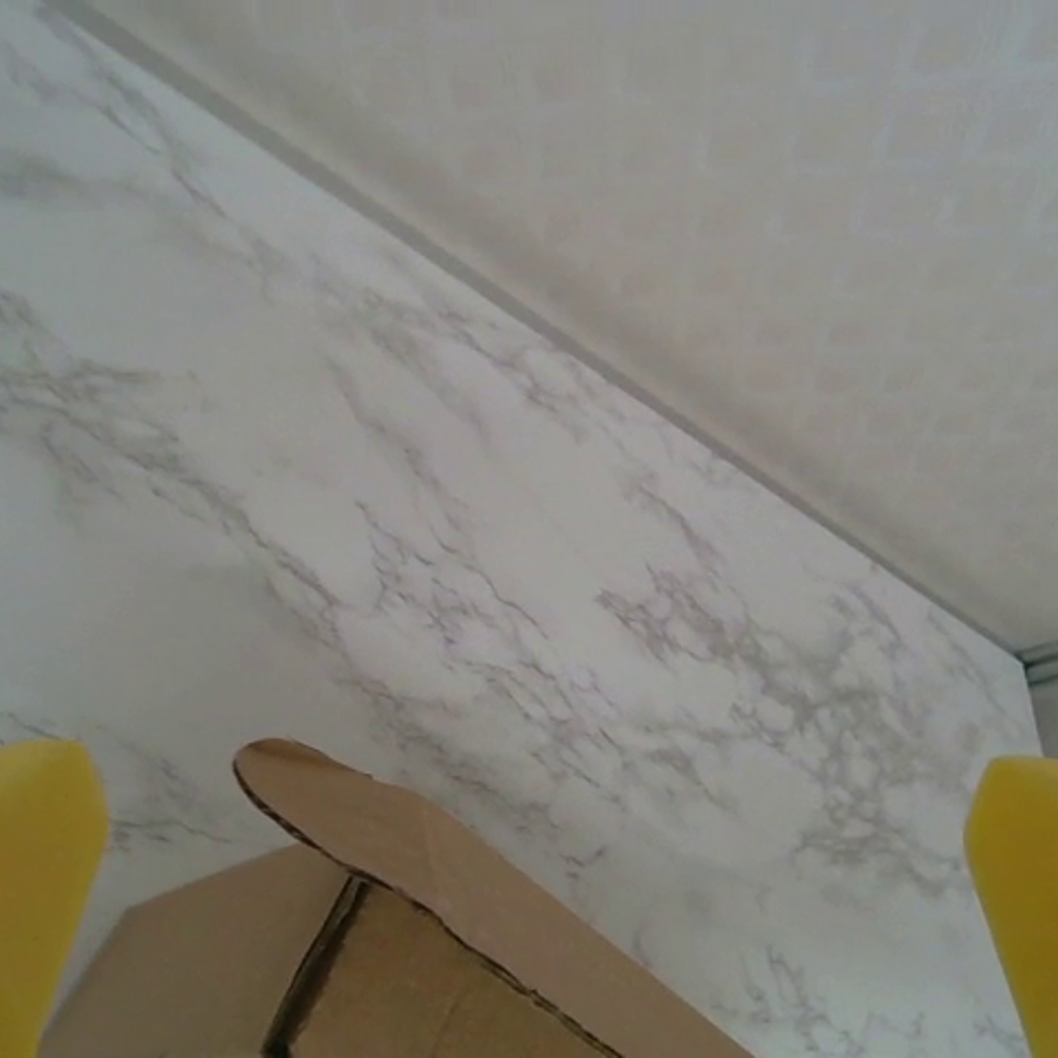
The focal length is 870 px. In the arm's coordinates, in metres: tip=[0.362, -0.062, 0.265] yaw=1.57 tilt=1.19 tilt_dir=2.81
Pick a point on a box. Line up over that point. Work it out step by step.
Box: at (386, 937)
Spot straight below the gripper: (17, 952)
Error right in the picture ≈ 0.035 m
Error up in the picture ≈ -0.005 m
Picture right, in the arm's axes = (cos(yaw), sin(yaw)) = (cos(1.57), sin(1.57)) = (0.001, 1.000)
Picture up, in the arm's axes = (-sin(yaw), cos(yaw)) = (-1.000, 0.001)
Move = error right * picture right + error up * picture up = 0.035 * (0.001, 1.000) + (-0.005) * (-1.000, 0.001) = (0.005, 0.035) m
New position = tip + move = (0.362, -0.062) + (0.005, 0.035) = (0.367, -0.027) m
Length of the move = sqrt(0.005^2 + 0.035^2) = 0.035 m
Already lined up (within 0.02 m)? 0.035 >= 0.02, so no
